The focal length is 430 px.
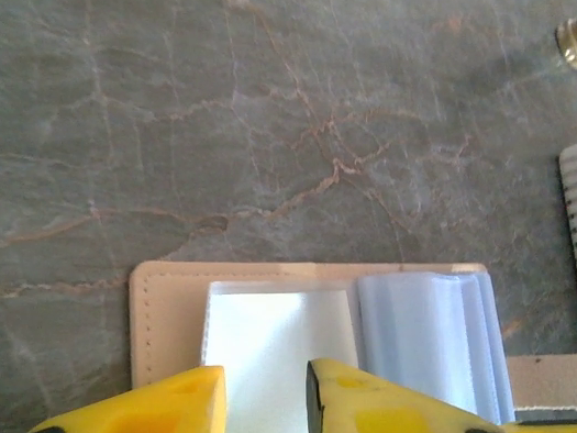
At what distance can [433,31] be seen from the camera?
0.236 meters

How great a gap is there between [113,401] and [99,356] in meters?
0.025

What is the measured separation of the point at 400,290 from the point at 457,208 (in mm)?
80

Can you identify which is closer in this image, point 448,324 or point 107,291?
point 107,291

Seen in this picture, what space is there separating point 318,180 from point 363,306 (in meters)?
0.045

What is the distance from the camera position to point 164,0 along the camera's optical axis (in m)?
0.127

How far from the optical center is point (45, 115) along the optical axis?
9.7 cm

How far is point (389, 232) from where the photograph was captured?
171 mm

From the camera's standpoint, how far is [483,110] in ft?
0.828

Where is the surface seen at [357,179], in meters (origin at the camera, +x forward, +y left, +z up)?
(0.166, -0.026, 0.014)

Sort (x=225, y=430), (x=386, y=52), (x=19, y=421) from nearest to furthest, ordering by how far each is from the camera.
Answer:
(x=19, y=421) < (x=225, y=430) < (x=386, y=52)

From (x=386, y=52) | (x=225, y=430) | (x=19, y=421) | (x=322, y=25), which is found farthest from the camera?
(x=386, y=52)

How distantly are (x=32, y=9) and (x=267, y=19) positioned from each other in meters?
0.079

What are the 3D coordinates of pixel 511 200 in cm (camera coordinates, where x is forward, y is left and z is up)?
(24.8, -12.4, 0.9)

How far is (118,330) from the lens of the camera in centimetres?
9.7

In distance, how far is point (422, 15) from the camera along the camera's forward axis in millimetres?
232

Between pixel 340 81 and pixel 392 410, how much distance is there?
0.436 ft

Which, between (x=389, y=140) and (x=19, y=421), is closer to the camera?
(x=19, y=421)

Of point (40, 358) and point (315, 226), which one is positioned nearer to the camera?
point (40, 358)

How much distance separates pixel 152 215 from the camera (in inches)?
4.29

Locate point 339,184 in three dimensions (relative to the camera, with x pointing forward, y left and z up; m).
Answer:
(0.158, -0.018, 0.012)

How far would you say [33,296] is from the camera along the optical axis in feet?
0.287
